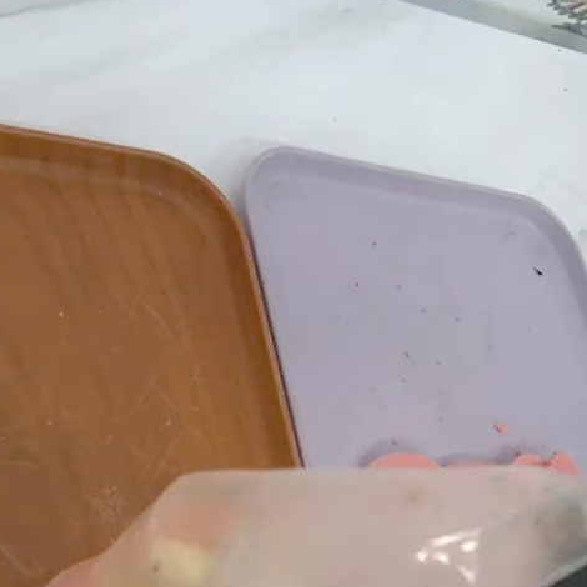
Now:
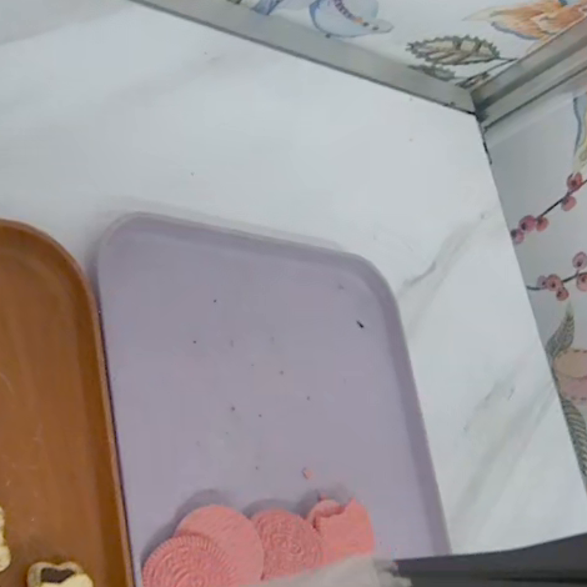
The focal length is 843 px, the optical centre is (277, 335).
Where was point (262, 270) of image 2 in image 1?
[423, 213]
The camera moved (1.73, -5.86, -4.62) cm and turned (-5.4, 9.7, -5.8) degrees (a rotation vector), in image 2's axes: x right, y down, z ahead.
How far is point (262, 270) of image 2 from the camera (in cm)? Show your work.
Same point in image 1: (423, 213)
Lens distortion: small, but non-square pixels can throw off triangulation
Depth by eye ~ 46.7 cm
